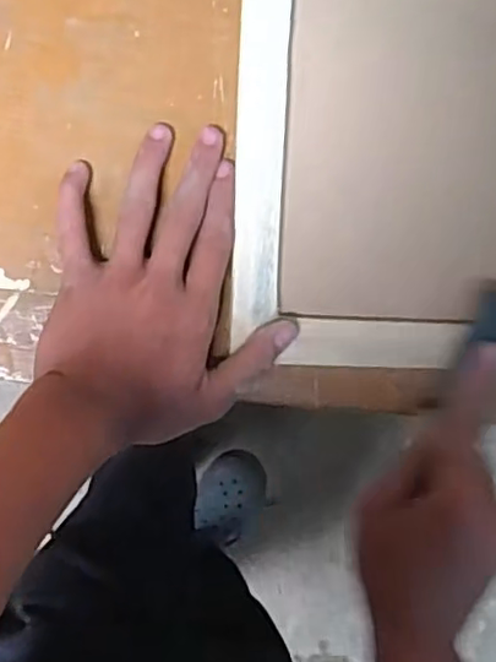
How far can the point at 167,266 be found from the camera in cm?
39.1

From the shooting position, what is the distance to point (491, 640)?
50.35 inches

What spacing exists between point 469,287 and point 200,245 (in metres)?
0.16

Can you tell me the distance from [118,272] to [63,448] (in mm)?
100

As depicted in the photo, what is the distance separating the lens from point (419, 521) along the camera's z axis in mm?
395

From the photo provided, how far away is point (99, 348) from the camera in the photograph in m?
0.39

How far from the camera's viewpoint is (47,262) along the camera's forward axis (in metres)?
0.41

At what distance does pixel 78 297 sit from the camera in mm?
393

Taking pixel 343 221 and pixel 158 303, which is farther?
pixel 343 221

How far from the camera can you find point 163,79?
40.9 cm

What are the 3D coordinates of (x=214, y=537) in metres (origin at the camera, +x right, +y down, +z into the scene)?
(-0.055, 0.343, 1.199)

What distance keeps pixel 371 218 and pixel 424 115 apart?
0.214 feet

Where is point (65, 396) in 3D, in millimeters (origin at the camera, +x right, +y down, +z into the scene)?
(-93, 33, 368)

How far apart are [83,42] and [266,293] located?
17.1 centimetres

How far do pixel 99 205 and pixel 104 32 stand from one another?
3.72 inches

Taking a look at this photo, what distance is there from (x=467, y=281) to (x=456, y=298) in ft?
0.04

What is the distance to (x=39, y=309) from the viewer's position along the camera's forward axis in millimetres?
412

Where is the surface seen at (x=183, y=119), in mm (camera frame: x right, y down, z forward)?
(-37, -119, 411)

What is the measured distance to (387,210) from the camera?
0.43 metres

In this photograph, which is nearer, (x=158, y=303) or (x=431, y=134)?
(x=158, y=303)
